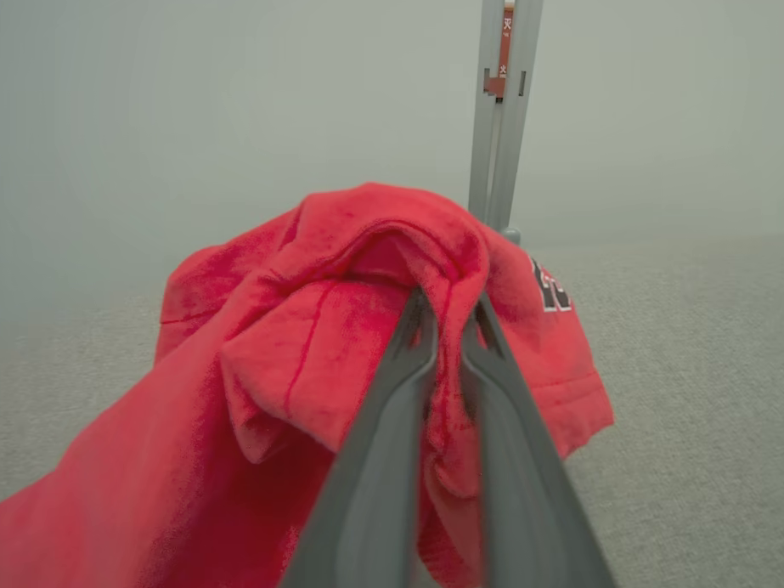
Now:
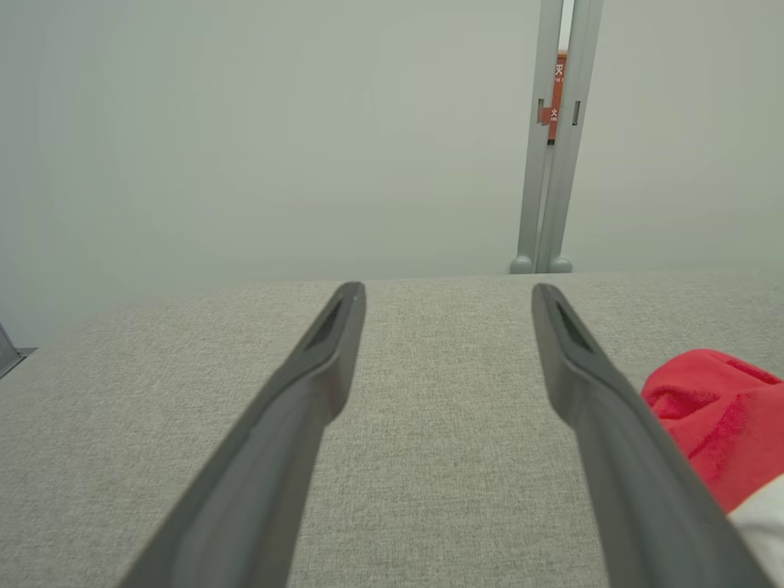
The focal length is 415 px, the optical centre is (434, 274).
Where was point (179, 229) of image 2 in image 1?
[105, 210]
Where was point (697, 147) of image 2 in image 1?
[638, 117]
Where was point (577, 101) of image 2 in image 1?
[522, 71]
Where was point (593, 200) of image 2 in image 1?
[539, 170]
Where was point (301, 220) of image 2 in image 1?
[240, 196]
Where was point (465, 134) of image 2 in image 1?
[411, 104]
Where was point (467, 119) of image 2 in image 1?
[412, 88]
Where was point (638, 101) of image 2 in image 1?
[583, 70]
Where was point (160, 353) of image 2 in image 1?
[95, 362]
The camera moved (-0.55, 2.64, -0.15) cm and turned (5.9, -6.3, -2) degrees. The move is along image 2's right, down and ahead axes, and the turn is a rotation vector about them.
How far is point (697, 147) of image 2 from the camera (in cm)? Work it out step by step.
Match in image 1: (638, 117)
Lens distortion: small
With the camera's turn undone = (638, 117) rotated by (-5.9, 6.3, 2) degrees = (695, 164)
Disparity in y = 164 - 147 = 17 px
Pixels from centre = 164 - 274 = -110 px
Depth = (focal length · move down - pixels from centre · move ahead) / disparity = (415 · 2.64 - (-110) · (-0.15)) / 17 = (1095.6 - 16.5) / 17 = 1079.1 / 17 = 63.5 cm
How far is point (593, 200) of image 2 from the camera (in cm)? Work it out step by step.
Match in image 1: (539, 170)
Lens distortion: small
With the camera's turn undone = (539, 170) rotated by (-5.9, 6.3, 2) degrees = (589, 216)
Disparity in y = 216 - 200 = 16 px
Pixels from centre = 216 - 274 = -58 px
Depth = (focal length · move down - pixels from centre · move ahead) / disparity = (415 · 2.64 - (-58) · (-0.15)) / 16 = (1095.6 - 8.7) / 16 = 1086.9 / 16 = 67.9 cm
